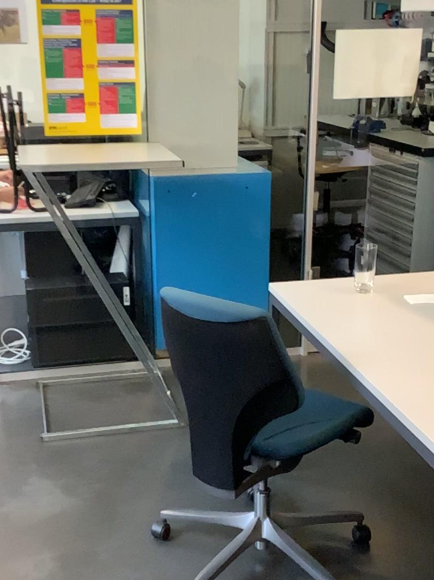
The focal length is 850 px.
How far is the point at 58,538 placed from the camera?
8.87ft

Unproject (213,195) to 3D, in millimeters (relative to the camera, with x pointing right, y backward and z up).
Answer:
(-15, -4013, 442)

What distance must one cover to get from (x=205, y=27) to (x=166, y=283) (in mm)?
1165

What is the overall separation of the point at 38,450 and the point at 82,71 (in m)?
1.61

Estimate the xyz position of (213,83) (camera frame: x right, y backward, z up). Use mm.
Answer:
(-15, -3885, 928)

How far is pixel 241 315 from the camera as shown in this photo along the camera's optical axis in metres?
2.10

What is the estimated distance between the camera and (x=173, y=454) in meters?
3.26

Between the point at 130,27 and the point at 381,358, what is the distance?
218 centimetres

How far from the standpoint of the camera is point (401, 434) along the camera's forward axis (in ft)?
6.15

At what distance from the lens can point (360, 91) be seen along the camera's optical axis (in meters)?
4.06

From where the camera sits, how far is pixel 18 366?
406 cm

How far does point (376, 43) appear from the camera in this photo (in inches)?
159

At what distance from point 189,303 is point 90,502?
1148 millimetres

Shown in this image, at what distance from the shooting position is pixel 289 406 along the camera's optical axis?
2.26 meters

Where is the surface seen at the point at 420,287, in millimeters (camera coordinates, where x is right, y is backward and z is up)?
(680, -2848, 9)

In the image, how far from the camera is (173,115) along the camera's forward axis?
154 inches
